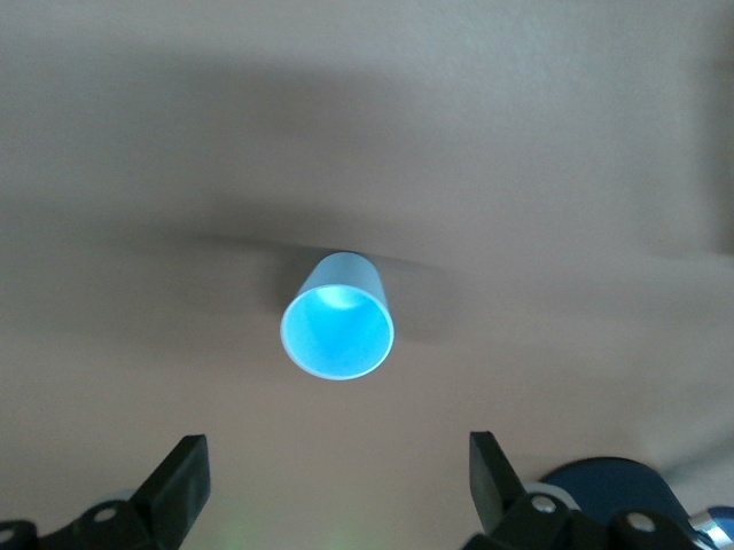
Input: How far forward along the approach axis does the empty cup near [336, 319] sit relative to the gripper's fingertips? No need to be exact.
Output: 8 inches
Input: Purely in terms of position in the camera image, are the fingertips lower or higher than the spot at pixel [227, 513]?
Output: higher
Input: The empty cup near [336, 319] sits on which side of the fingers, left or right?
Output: left
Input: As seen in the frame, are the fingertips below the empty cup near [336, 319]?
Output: yes
